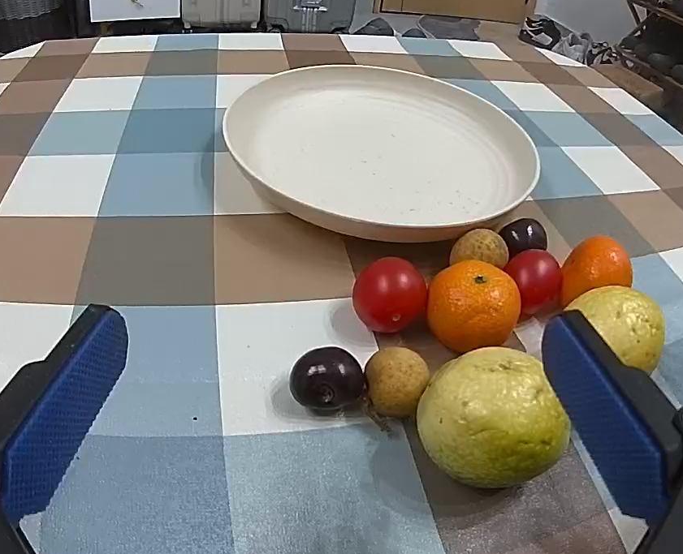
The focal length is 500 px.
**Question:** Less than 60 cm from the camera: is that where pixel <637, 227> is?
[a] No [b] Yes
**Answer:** [b]

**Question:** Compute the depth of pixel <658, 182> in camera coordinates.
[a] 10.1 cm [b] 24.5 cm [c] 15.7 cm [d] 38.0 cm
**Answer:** [d]

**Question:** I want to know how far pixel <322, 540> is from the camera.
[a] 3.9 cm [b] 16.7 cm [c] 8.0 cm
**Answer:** [b]

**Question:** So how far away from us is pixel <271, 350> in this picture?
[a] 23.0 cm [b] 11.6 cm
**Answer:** [a]

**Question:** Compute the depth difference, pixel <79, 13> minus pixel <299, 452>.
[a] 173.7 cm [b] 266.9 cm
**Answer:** [a]

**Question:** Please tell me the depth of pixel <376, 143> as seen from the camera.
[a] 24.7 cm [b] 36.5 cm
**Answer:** [b]

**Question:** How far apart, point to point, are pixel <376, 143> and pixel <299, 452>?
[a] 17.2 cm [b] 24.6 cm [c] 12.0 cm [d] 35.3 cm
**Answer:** [b]

